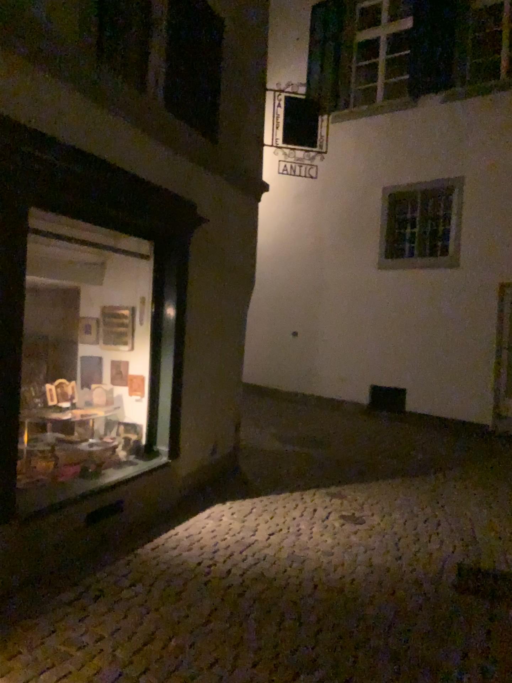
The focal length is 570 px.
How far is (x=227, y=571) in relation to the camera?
3543 millimetres

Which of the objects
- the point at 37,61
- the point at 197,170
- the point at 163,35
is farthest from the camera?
the point at 197,170

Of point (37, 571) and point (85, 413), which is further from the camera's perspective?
point (85, 413)

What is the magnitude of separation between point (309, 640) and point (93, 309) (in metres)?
2.99

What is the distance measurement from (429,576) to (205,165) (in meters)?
3.58

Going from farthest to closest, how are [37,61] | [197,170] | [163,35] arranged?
[197,170] → [163,35] → [37,61]

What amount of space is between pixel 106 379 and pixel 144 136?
1.93 metres

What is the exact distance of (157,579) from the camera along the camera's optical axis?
3.34 m

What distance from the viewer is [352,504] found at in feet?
16.3

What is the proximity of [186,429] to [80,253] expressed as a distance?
5.51 feet

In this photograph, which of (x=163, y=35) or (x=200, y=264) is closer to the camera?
(x=163, y=35)

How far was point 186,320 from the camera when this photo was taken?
475 centimetres

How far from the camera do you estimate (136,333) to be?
15.2 feet

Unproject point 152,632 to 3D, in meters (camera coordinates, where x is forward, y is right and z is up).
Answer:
(2.79, -0.50, -1.45)

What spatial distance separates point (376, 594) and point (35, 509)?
2049mm

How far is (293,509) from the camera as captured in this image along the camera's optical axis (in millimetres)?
4738

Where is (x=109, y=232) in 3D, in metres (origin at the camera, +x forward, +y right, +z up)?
(4.07, -1.04, 0.72)

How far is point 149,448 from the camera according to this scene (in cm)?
458

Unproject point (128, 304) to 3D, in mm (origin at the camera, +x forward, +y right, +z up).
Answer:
(4660, -1033, 243)

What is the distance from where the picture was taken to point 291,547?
3.99 meters

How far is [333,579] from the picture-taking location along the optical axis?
3564 mm

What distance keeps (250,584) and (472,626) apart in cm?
125
